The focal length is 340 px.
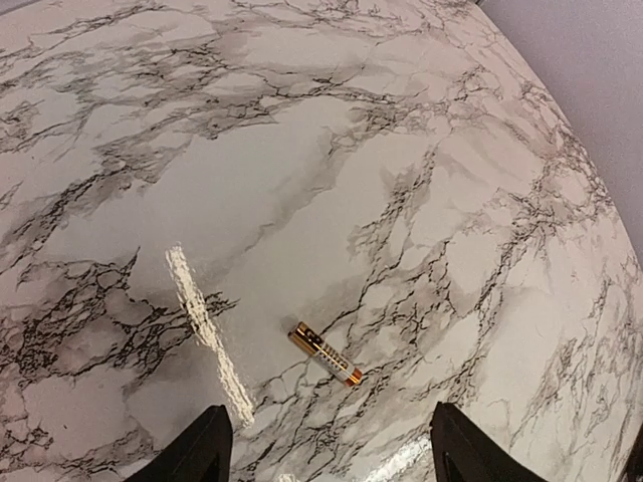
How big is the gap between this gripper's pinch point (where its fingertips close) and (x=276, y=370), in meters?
0.075

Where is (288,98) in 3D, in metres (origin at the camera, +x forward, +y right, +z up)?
(0.222, -0.027, 0.105)

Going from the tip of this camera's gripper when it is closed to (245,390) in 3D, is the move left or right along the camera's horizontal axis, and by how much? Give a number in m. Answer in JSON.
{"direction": "left", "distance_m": 0.041}

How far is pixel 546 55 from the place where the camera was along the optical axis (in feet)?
1.448

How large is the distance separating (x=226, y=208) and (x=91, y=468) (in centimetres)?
15.6

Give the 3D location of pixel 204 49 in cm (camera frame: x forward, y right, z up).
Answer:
(21.2, -9.2, 14.8)

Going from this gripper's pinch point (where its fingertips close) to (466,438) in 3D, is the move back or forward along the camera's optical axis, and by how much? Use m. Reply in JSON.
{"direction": "back", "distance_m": 0.025}

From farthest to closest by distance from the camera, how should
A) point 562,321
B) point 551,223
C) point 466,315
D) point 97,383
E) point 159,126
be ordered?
point 551,223
point 562,321
point 466,315
point 159,126
point 97,383

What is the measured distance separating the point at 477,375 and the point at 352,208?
0.140 meters

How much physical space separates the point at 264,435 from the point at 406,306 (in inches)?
4.35

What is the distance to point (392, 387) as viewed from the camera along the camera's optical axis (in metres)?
0.180

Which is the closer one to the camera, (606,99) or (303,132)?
(303,132)

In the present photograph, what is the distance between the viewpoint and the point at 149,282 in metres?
0.153

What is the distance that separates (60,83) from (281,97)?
161mm

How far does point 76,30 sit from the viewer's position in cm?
17.9

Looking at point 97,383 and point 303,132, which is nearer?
point 97,383

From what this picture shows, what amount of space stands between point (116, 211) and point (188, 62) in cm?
12.3

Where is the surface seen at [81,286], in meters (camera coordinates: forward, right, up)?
(0.139, -0.123, -0.019)

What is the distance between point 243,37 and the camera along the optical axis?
0.753 ft

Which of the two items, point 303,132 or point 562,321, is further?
point 562,321

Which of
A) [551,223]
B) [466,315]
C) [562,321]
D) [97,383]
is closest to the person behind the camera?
[97,383]

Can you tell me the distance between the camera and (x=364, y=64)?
0.267 meters

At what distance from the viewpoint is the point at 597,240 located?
33.4cm

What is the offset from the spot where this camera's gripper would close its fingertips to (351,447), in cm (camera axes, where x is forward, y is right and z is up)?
(6.8, 1.1, -5.4)

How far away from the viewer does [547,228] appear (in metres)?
0.289

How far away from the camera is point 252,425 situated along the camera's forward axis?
148mm

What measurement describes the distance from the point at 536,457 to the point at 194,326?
0.881 feet
